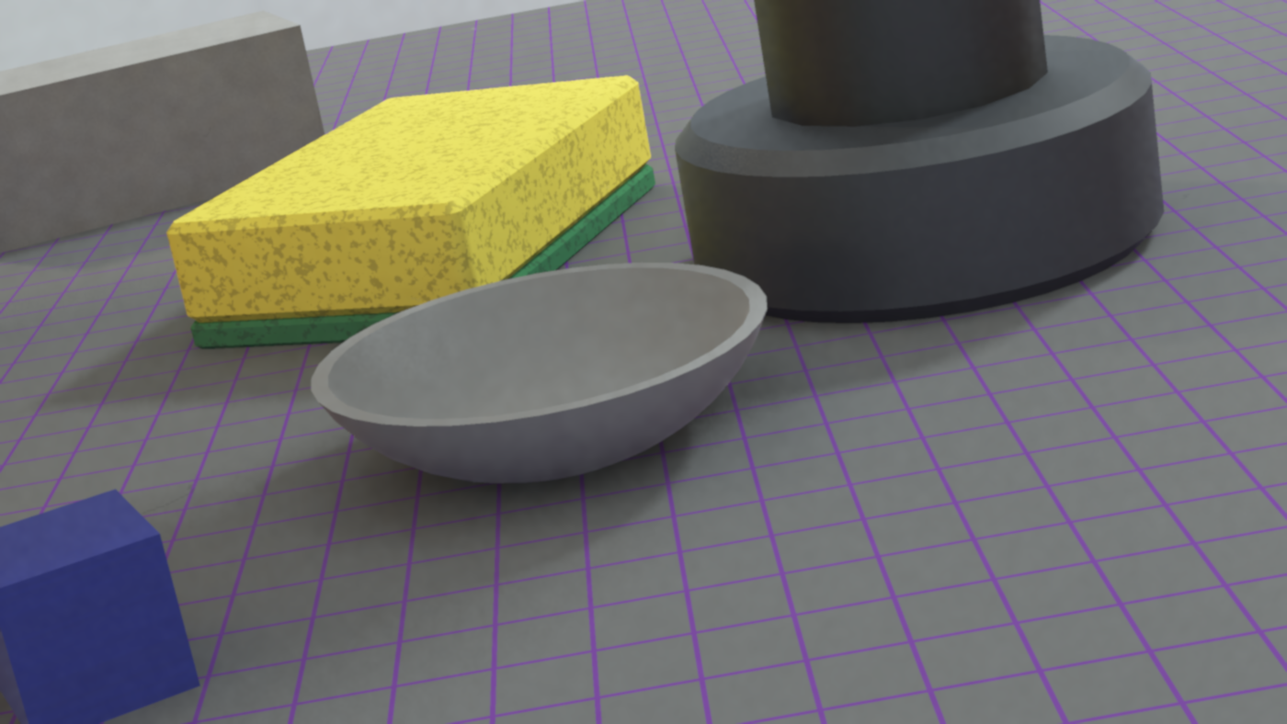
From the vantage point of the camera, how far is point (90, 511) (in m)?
0.32

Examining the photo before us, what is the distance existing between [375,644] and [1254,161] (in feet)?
0.82

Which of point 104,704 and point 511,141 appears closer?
point 104,704

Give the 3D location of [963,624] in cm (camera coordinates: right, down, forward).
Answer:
(4.3, 3.6, 29.2)

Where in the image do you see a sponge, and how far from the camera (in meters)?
(411, 210), 0.447 meters

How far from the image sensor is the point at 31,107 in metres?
0.60

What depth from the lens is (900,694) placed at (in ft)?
0.91

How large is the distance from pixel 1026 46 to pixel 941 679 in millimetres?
183

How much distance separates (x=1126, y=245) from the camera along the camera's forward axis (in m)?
0.42

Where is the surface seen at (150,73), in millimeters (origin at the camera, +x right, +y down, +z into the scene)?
(-139, -81, 607)

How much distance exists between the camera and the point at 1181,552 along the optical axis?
0.989 ft

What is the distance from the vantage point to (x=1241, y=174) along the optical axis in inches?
18.48

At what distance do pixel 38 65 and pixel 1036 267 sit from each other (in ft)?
1.13

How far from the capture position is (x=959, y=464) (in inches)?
13.56

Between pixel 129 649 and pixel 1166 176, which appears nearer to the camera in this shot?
pixel 129 649

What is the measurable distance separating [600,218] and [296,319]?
8.3 centimetres

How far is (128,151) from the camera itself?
0.61m
